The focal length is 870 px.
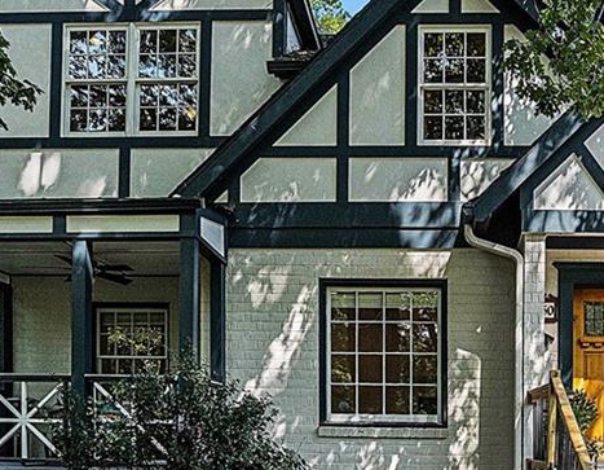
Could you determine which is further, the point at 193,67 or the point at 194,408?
the point at 193,67

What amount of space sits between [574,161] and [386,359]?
3.08 meters

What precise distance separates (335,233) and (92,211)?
2562mm

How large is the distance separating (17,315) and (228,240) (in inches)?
146

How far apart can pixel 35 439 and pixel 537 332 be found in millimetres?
5970

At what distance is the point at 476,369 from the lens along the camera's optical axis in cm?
947

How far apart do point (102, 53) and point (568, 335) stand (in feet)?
21.6

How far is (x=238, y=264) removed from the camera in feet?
32.7

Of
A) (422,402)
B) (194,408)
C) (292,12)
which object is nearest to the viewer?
(194,408)

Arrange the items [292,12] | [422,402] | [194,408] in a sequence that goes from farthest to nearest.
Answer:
1. [292,12]
2. [422,402]
3. [194,408]

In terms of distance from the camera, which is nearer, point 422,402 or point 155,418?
point 155,418

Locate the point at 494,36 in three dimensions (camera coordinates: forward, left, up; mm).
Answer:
(9843, -2204, 2265)

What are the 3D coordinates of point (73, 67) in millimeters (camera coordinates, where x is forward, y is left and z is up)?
(11232, 2774, 2046)

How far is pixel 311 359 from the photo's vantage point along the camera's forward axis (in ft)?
32.0

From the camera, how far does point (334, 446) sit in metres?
9.61

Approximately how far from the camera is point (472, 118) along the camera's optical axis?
9838 millimetres

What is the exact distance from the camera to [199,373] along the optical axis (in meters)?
7.70

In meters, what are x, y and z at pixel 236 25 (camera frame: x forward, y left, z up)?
(11.00, 0.79, 2.58)

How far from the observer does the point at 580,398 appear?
28.5ft

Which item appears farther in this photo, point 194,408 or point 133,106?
point 133,106

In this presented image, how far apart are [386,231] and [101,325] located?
4.47 m

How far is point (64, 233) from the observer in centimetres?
920

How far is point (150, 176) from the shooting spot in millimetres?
10928
